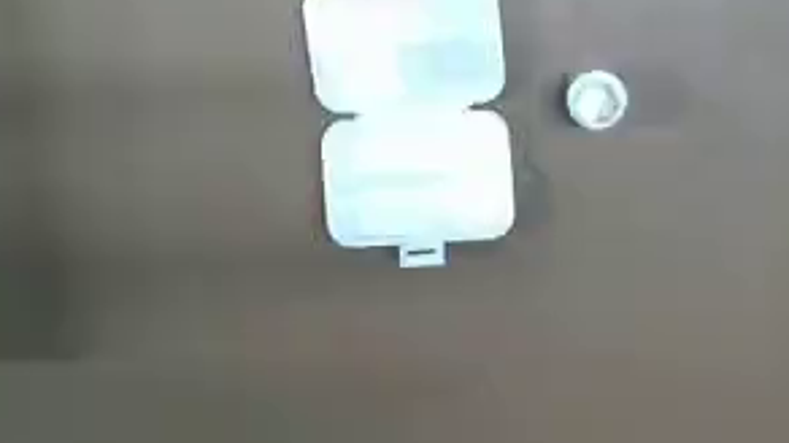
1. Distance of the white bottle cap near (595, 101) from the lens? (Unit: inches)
22.9 inches
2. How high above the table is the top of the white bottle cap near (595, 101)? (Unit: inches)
1.9 inches
